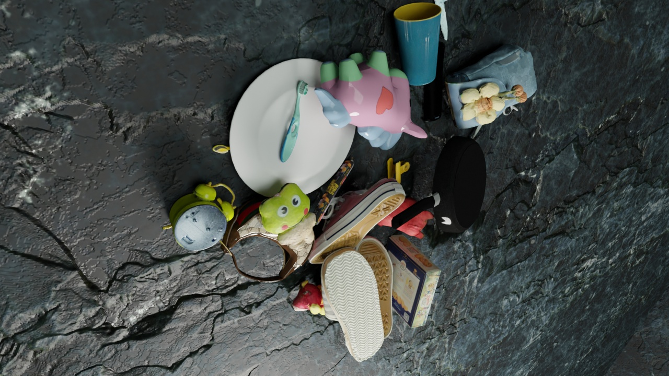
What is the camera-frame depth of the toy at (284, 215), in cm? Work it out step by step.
Opposite edges: (265, 230), (305, 194)
Physical size across the view ≈ 8.9 cm
Size in the image = √((305 − 265)² + (230 − 194)²) = 54 px
Focal length ≈ 480 px
Distance from the camera = focal length × physical size / size in the image = 480 × 8.9 / 54 = 79.1 cm
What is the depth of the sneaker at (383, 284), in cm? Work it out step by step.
Opposite edges: (362, 239), (391, 329)
Physical size across the view ≈ 20.5 cm
Size in the image = √((391 − 362)² + (329 − 239)²) = 95 px
Distance from the camera = focal length × physical size / size in the image = 480 × 20.5 / 95 = 103.6 cm
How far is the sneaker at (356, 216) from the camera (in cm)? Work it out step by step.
Opposite edges: (308, 261), (397, 181)
Physical size across the view ≈ 22.5 cm
Size in the image = √((397 − 308)² + (261 − 181)²) = 120 px
Distance from the camera = focal length × physical size / size in the image = 480 × 22.5 / 120 = 90.0 cm
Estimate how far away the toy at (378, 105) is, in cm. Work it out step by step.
Opposite edges: (352, 53), (386, 150)
Physical size across the view ≈ 16.8 cm
Size in the image = √((386 − 352)² + (150 − 53)²) = 103 px
Distance from the camera = focal length × physical size / size in the image = 480 × 16.8 / 103 = 78.3 cm
